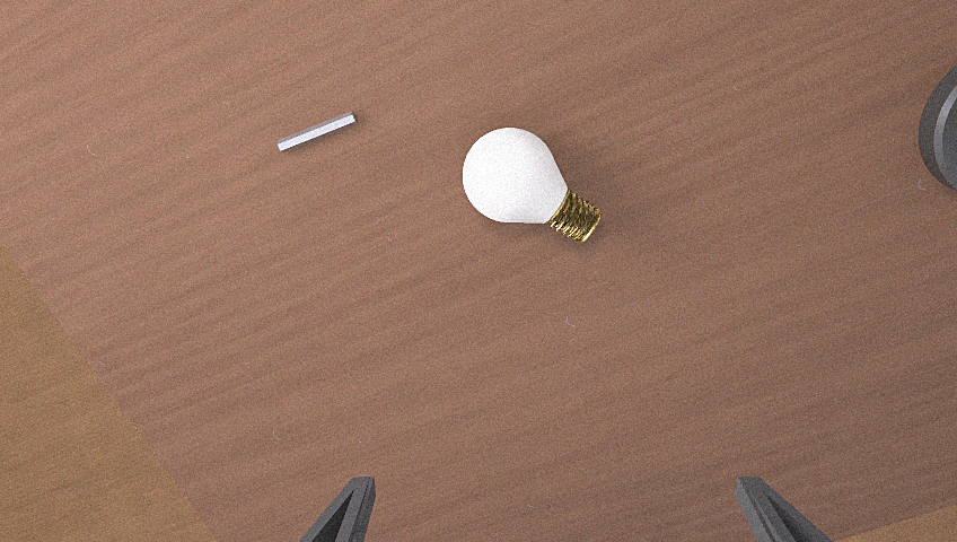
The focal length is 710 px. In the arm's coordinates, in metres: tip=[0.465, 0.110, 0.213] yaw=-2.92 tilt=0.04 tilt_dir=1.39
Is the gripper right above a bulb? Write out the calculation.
Bulb: pixel (524, 184)
Spot straight below the gripper: (527, 177)
Gap right in the image ≈ -0.002 m
Gap up in the image ≈ -0.004 m
Image right, in the arm's axes = (cos(yaw), sin(yaw)) = (cos(-2.92), sin(-2.92)) = (-0.976, -0.220)
Image up, in the arm's axes = (-sin(yaw), cos(yaw)) = (0.220, -0.976)
Move = gap right × image right + gap up × image up = -0.002 × (-0.976, -0.220) + (-0.004) × (0.220, -0.976) = (0.001, 0.004) m
Target = tip + move = (0.465, 0.110) + (0.001, 0.004) = (0.466, 0.114) m
Distance to move = √(0.001² + 0.004²) = 0.004 m
Lined up (within 0.02 m)? 0.004 < 0.02, so yes
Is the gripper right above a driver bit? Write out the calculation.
Driver bit: pixel (317, 131)
Spot straight below the gripper: (527, 177)
Gap right in the image ≈ -0.128 m
Gap up in the image ≈ 0.020 m
Image right, in the arm's axes = (cos(yaw), sin(yaw)) = (cos(-2.92), sin(-2.92)) = (-0.976, -0.220)
Image up, in the arm's axes = (-sin(yaw), cos(yaw)) = (0.220, -0.976)
Move = gap right × image right + gap up × image up = -0.128 × (-0.976, -0.220) + 0.020 × (0.220, -0.976) = (0.129, 0.009) m
Target = tip + move = (0.465, 0.110) + (0.129, 0.009) = (0.594, 0.119) m
Distance to move = √(0.129² + 0.009²) = 0.129 m
Lined up (within 0.02 m)? 0.129 ≥ 0.02, so no
